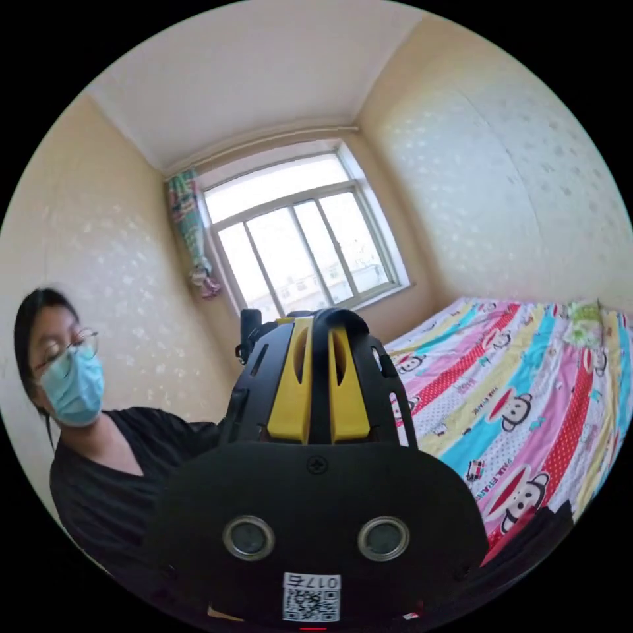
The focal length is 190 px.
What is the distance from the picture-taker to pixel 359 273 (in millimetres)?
2464

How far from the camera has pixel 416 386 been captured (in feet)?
3.701

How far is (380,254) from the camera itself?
2487 millimetres

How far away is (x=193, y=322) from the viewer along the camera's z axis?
1.742m

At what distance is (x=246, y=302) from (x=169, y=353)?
1195 mm

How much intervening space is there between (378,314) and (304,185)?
208.7cm

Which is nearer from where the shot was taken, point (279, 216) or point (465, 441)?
point (465, 441)

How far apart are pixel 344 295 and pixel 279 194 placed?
167.5 cm

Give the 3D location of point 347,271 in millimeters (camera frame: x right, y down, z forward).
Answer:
(406, -718, 2406)

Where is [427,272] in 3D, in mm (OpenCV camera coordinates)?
(1599, -759, 2363)

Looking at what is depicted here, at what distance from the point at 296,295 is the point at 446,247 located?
6.642ft

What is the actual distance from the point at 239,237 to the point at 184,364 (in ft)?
5.577

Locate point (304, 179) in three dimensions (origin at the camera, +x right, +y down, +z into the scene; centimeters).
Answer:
(-19.1, -210.4, 219.8)

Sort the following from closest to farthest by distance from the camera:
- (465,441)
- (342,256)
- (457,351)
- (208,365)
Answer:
(465,441) → (457,351) → (208,365) → (342,256)

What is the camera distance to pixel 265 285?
225.8 centimetres

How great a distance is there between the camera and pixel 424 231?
206.0 centimetres

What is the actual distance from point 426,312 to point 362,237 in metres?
1.411

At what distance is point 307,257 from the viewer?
2.327 m

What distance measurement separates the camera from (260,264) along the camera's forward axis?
2.215 m

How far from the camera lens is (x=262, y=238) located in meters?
2.212

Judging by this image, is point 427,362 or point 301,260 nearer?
point 427,362

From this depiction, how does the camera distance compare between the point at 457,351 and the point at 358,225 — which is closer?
the point at 457,351

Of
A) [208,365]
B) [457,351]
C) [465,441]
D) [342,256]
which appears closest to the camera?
[465,441]
